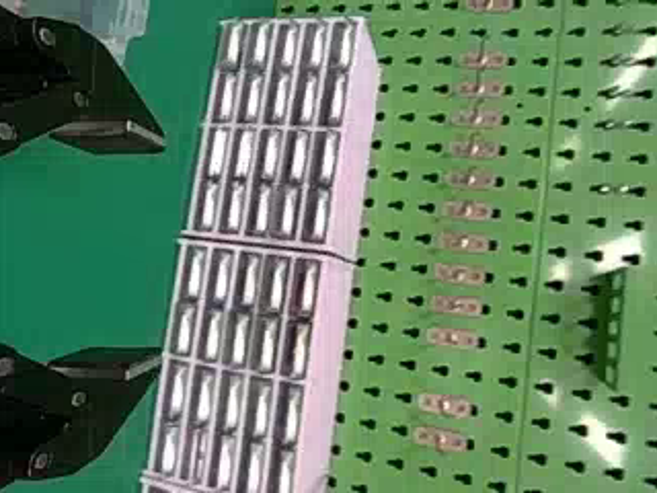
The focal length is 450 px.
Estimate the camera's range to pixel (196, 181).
Approximately 65.3 centimetres.
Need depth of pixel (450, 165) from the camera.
Approximately 70.4 centimetres.
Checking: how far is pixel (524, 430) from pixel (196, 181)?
Approximately 59.7 centimetres.
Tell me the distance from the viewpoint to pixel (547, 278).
Approximately 63.9 centimetres.
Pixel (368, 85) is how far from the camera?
Approximately 68.1 centimetres.
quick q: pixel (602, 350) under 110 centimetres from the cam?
Yes.
